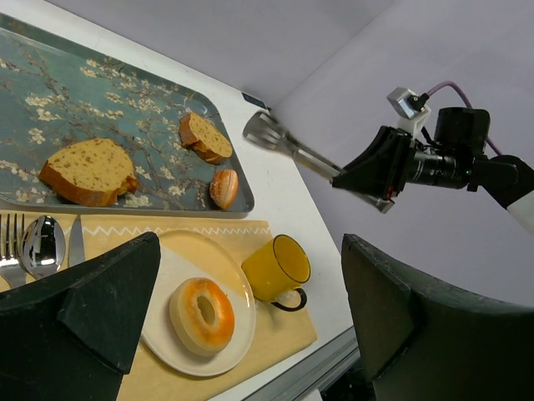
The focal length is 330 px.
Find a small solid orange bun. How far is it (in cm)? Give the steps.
Position in the image: (201, 311)
Opposite edges: (185, 282), (220, 351)
Size in the image = sqrt((220 - 185)^2 + (351 - 282)^2) = 77 px
Real size ≈ 9.4 cm
Distance from the camera = focal length * real size / size in the image = 330 * 9.4 / 77 = 40.3 cm
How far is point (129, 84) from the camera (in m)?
0.592
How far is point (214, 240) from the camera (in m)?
0.535
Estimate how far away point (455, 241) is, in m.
0.760
